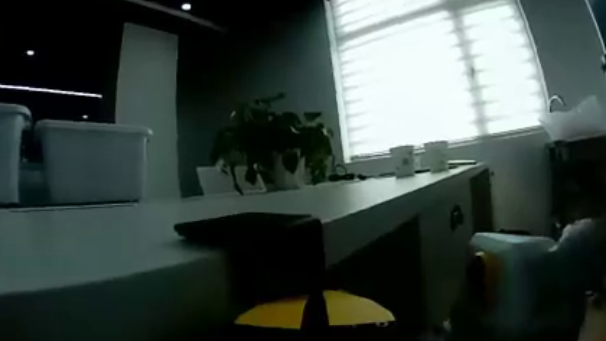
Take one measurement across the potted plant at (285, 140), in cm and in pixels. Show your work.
True span: about 40.3 cm
Edge pixels: (213, 147), (331, 137)
Span in the image = sqrt((331 - 213)^2 + (147 - 137)^2) = 118 px
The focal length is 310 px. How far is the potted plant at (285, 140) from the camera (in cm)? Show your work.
Distance = focal length * true span / span in the image = 310 * 40.3 / 118 = 105.9 cm
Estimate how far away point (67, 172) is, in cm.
65.9
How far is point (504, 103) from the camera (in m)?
1.915
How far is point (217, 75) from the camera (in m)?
3.950
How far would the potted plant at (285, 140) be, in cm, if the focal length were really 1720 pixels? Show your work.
Distance = focal length * true span / span in the image = 1720 * 40.3 / 118 = 587.4 cm
